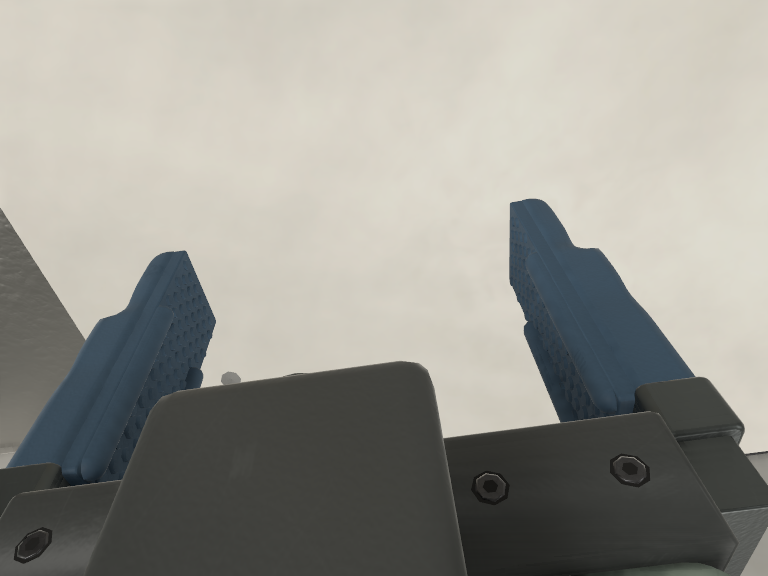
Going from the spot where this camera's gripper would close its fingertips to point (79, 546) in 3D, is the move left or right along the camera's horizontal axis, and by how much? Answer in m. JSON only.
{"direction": "left", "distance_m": 0.031}

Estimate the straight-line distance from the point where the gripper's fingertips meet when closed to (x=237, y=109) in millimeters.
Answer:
214

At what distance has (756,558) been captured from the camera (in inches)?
58.32

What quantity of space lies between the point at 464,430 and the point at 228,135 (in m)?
0.36

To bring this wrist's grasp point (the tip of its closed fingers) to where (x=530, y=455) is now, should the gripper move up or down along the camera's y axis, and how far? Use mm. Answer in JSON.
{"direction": "down", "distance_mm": 30}

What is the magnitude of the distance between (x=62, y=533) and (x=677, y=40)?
1.240 ft

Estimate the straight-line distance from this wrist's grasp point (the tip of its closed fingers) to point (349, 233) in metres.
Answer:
0.23

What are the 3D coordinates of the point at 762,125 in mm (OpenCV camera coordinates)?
(256, -110, 348)

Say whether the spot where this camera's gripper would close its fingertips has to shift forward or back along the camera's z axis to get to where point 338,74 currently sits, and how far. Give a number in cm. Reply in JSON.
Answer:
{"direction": "forward", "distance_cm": 15.8}

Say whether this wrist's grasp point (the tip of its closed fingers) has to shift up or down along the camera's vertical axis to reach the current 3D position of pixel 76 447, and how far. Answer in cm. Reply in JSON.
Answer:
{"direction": "down", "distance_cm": 3.6}

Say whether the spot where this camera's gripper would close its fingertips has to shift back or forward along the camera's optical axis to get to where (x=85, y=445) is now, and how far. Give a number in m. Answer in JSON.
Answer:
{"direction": "back", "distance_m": 0.063}

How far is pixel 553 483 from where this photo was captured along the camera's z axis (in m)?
0.07

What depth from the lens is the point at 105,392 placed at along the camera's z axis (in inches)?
4.17

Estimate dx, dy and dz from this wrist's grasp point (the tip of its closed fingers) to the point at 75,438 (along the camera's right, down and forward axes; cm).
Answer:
(-4.9, 3.5, -6.1)

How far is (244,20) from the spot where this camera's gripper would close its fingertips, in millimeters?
213

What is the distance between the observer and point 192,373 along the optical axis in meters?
0.14

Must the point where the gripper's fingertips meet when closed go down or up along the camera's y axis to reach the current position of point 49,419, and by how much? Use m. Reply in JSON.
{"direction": "down", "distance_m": 0.033}

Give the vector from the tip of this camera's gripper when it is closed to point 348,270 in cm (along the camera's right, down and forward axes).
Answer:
(-1.8, -0.6, 24.2)

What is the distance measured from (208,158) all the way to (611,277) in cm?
29.5

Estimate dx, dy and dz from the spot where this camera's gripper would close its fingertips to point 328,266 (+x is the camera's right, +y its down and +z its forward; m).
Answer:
(-0.034, -0.009, 0.239)
